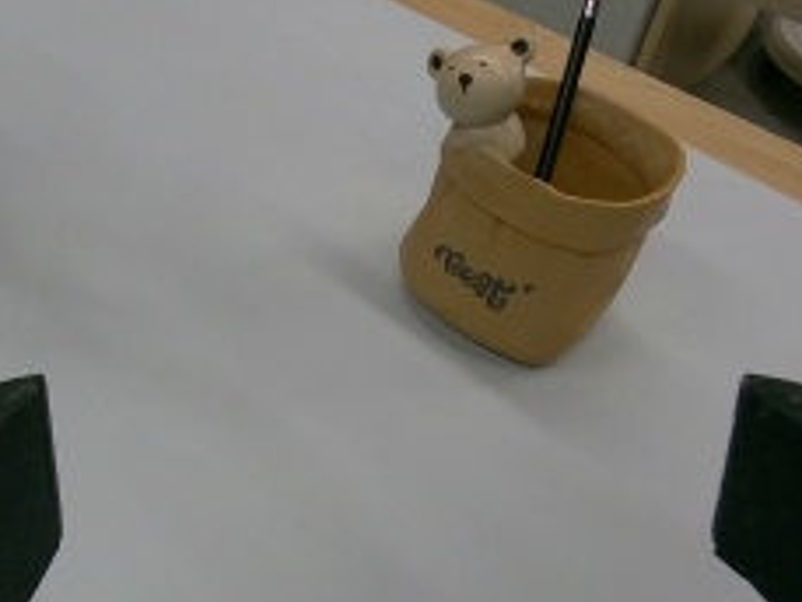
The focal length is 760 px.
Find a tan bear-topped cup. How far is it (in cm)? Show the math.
Position in the image: (523, 246)
Edge pixels: (466, 330), (603, 98)
Size in pixels = sqrt((603 - 466)^2 + (330 - 98)^2) = 269 px
Real size: about 9.6 cm
Depth = focal length * real size / size in pixels = 760 * 9.6 / 269 = 27.1 cm
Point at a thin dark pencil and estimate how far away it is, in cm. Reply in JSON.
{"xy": [583, 33], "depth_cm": 26.5}
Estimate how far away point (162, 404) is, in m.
0.26
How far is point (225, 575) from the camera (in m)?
0.22
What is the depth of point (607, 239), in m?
0.24
